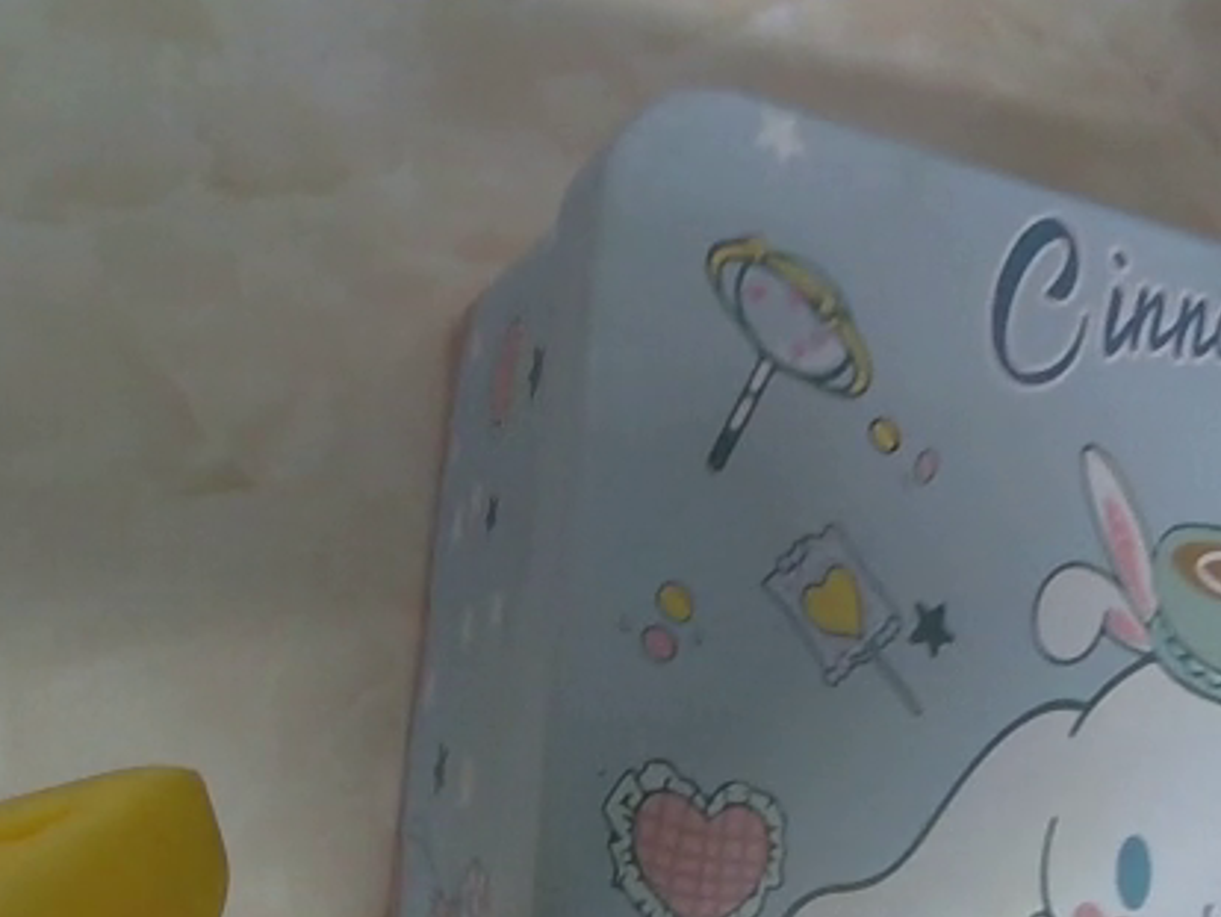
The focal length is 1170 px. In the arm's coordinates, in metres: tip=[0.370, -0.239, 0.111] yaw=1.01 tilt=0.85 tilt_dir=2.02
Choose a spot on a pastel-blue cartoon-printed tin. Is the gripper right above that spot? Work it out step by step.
Pastel-blue cartoon-printed tin: at (948, 667)
Going straight down, the gripper lands at: (688, 814)
Error right in the picture ≈ 0.030 m
Error up in the picture ≈ 0.014 m
Picture right, in the arm's axes = (cos(yaw), sin(yaw)) = (cos(1.01), sin(1.01)) = (0.532, 0.847)
Picture up, in the arm's axes = (-sin(yaw), cos(yaw)) = (-0.847, 0.532)
Move = error right * picture right + error up * picture up = 0.030 * (0.532, 0.847) + 0.014 * (-0.847, 0.532) = (0.004, 0.033) m
Target = tip + move = (0.370, -0.239) + (0.004, 0.033) = (0.374, -0.206) m
Distance to move = sqrt(0.004^2 + 0.033^2) = 0.033 m
Lined up (within 0.02 m)? 0.033 >= 0.02, so no
